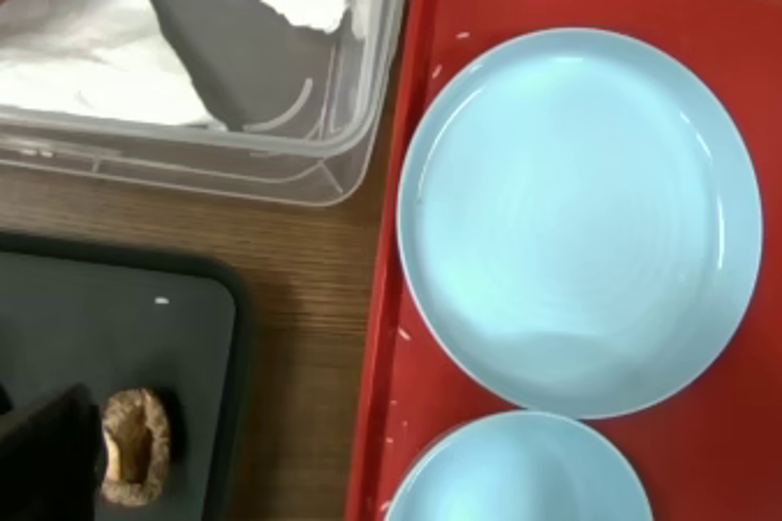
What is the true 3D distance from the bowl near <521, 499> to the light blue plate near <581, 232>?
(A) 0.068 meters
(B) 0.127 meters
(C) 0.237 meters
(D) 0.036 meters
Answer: B
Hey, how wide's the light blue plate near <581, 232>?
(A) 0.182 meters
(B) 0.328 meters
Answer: A
